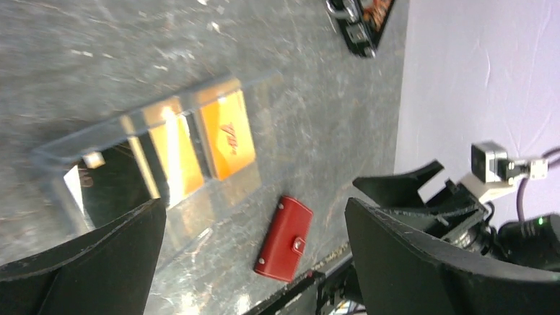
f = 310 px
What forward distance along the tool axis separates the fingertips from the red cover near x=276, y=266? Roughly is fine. 75 millimetres
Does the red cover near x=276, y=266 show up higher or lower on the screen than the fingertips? lower
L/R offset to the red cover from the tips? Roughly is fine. right: 24 millimetres
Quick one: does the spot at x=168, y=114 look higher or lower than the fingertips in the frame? higher
